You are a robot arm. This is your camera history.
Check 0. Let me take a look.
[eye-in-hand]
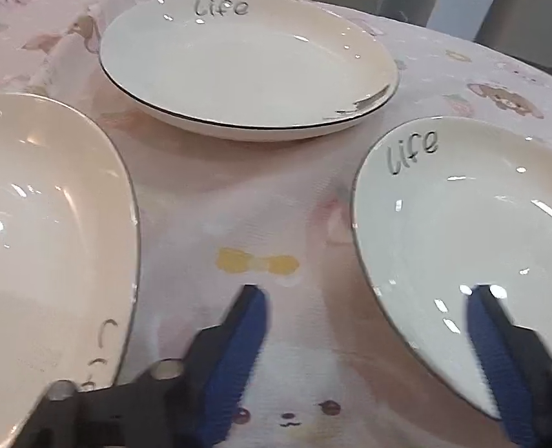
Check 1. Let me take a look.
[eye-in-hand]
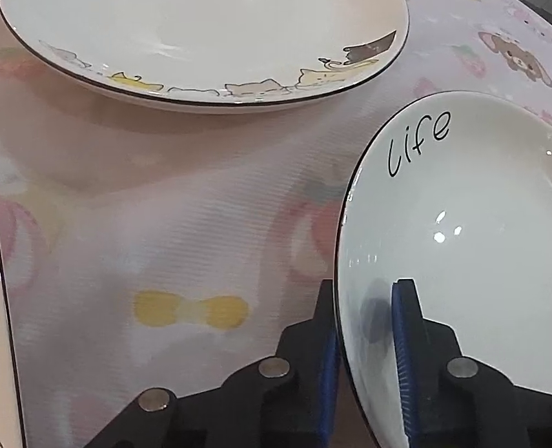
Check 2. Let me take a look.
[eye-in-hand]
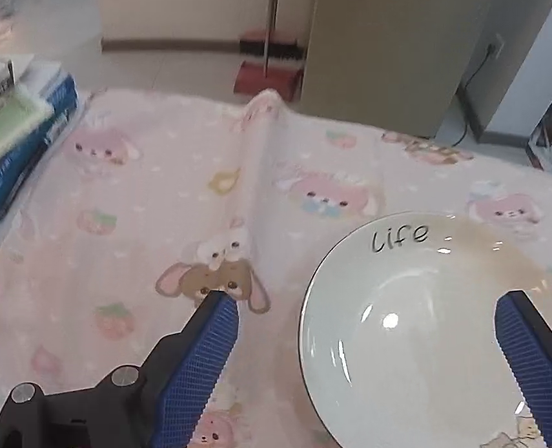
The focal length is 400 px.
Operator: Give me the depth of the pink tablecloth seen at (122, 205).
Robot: 30.3 centimetres.
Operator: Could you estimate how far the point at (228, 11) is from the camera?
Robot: 139.5 centimetres.
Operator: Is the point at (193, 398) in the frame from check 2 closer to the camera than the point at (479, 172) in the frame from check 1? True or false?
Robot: True.
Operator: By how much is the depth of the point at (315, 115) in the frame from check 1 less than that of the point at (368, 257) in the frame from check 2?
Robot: 11.5 centimetres.
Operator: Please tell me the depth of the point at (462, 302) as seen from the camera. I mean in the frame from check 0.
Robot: 16.8 centimetres.
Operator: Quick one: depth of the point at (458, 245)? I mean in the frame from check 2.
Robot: 28.4 centimetres.
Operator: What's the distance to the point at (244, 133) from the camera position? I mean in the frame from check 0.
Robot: 18.5 centimetres.
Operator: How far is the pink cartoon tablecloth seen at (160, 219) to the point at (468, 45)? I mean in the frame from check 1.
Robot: 24.1 centimetres.
